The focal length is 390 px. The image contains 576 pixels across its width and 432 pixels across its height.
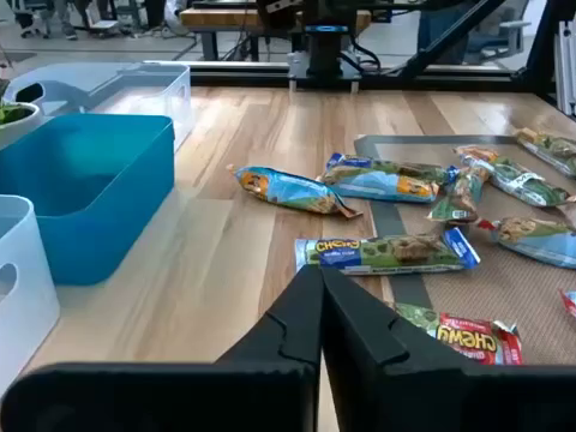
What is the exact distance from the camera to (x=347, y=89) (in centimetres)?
70.4

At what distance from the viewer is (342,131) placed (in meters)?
0.54

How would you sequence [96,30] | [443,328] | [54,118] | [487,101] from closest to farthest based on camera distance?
[443,328] → [54,118] → [487,101] → [96,30]

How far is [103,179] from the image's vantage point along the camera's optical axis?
0.43m

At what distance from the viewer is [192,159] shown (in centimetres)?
47.5

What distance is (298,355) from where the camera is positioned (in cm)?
5.8

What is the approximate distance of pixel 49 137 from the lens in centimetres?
38.5

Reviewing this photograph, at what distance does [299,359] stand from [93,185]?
0.43m

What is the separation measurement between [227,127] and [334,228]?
28.0 cm

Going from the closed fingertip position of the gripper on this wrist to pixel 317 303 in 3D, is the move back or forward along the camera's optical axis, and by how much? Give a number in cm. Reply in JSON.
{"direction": "back", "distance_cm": 3.1}

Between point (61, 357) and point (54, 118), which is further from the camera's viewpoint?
point (54, 118)

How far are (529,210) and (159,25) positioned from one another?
433.5cm

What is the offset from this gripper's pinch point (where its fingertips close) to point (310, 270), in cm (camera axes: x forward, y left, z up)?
(-1.0, 0.5, 0.6)

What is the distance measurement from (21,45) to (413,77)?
398.9cm

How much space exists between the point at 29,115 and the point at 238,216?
0.773ft

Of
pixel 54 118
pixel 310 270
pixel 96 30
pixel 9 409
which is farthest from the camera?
pixel 96 30

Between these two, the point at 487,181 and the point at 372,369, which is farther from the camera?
the point at 487,181

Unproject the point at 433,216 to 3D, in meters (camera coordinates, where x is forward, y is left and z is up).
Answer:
(0.345, -0.130, -0.001)

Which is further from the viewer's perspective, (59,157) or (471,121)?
(471,121)

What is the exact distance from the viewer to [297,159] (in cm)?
47.3

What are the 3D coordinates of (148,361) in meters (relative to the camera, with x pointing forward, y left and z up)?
(0.241, 0.087, -0.091)

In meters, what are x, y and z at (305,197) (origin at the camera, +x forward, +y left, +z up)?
(0.364, -0.016, 0.017)

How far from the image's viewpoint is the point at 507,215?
0.37m

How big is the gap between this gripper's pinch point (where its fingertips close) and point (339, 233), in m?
0.24

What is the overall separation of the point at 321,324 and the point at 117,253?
27.1cm

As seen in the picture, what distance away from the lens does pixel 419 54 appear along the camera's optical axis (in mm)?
705

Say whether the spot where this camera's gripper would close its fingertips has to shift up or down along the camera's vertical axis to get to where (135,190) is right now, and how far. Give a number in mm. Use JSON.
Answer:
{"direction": "up", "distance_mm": 42}
